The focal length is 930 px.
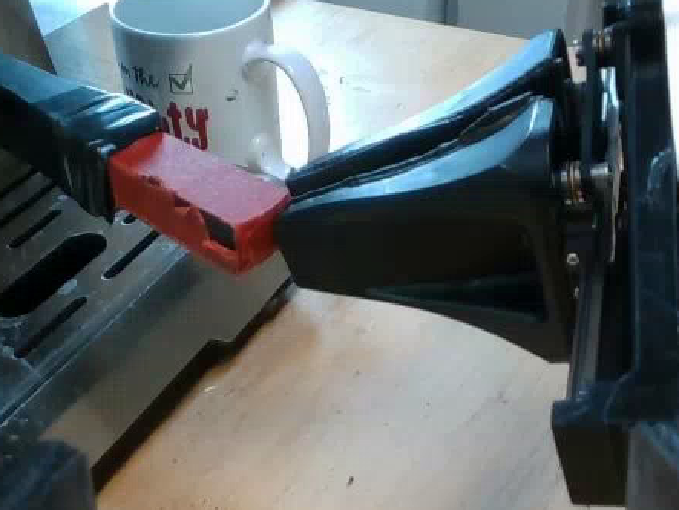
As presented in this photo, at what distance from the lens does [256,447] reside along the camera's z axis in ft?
1.17

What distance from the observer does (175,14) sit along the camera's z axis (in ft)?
1.67

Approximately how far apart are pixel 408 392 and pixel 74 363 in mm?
135

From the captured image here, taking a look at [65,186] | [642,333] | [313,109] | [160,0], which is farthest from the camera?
[160,0]

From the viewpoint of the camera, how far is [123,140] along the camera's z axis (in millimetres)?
243

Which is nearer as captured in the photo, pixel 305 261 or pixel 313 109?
pixel 305 261

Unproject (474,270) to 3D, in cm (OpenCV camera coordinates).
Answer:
(2.8, 0.3, 19.2)

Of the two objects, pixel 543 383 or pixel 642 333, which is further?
pixel 543 383

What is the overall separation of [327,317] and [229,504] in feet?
0.36

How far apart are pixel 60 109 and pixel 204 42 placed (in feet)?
0.66

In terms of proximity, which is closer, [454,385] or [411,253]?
[411,253]

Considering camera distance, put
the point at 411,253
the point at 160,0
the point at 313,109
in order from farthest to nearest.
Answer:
the point at 160,0 > the point at 313,109 > the point at 411,253

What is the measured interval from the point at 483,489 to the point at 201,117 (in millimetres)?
236

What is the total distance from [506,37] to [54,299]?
1.349 ft

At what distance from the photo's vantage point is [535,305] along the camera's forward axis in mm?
189

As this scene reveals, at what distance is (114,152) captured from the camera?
240 mm

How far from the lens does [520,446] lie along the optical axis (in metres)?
0.35

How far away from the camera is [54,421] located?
30.5 centimetres

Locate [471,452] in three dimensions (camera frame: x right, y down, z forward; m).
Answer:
(0.050, 0.076, 0.353)

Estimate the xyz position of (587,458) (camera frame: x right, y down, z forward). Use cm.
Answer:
(3.8, 3.1, 14.1)

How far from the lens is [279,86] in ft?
1.98

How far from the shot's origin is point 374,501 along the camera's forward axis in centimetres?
33.6

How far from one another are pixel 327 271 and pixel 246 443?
0.534 feet
